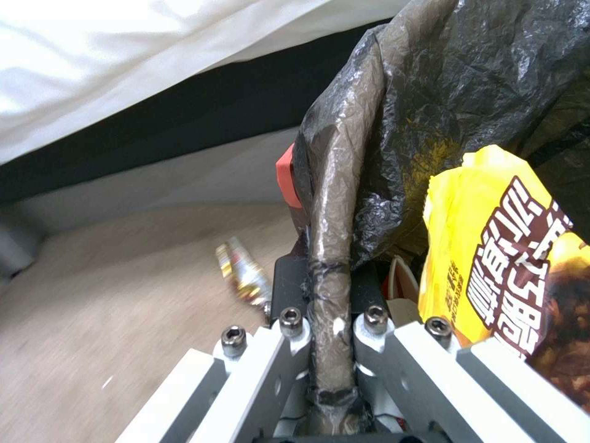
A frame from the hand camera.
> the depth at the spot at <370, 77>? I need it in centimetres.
roughly 11.9 centimetres
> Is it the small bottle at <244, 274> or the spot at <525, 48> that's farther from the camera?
the small bottle at <244, 274>
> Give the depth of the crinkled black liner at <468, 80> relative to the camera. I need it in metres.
roughly 0.131 metres
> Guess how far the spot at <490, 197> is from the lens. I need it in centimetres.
roughly 10.8 centimetres
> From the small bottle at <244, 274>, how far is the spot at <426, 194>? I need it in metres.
roughly 0.444 metres
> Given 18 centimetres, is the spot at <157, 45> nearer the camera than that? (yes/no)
no
